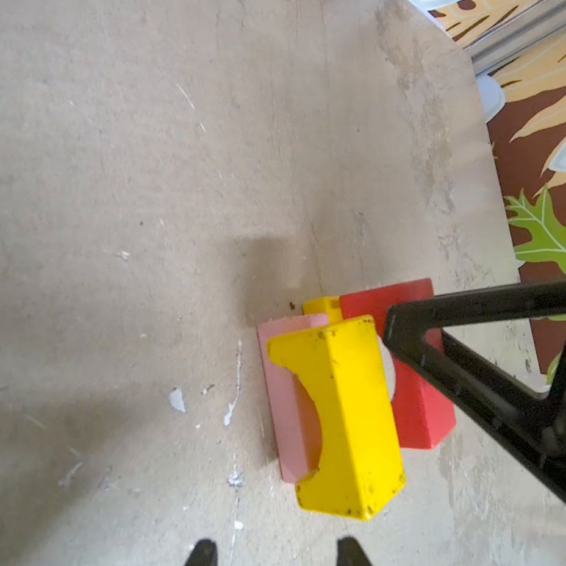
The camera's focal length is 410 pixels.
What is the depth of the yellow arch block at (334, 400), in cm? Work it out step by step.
True size ≈ 6.1 cm
Endpoints: (319, 327), (358, 518)
Apparent size = √((358 − 319)² + (518 − 327)²) = 195 px
Distance from the camera = focal length × true size / apparent size = 410 × 6.1 / 195 = 12.8 cm
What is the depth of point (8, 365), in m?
0.103
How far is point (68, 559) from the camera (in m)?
0.106
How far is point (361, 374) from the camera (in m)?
0.141
